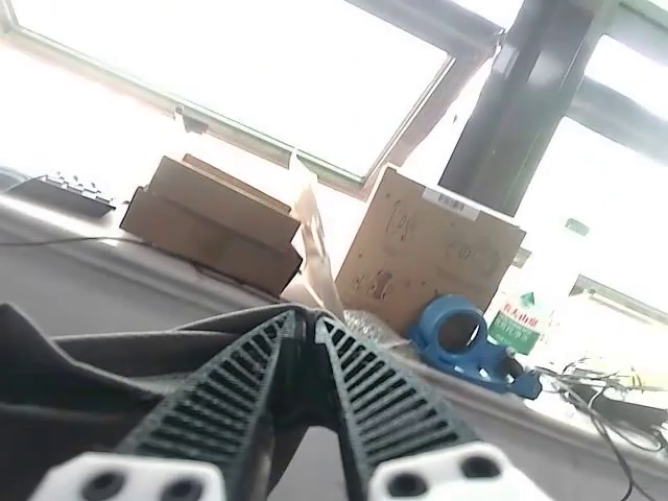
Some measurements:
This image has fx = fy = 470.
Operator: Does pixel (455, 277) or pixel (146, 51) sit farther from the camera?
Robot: pixel (146, 51)
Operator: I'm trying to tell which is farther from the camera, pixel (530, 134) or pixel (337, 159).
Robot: pixel (337, 159)
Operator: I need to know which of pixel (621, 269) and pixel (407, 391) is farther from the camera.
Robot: pixel (621, 269)
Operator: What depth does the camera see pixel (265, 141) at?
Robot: 97.2cm
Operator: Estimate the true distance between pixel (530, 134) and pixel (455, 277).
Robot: 25.7cm
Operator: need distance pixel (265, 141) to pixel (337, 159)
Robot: 16.9cm
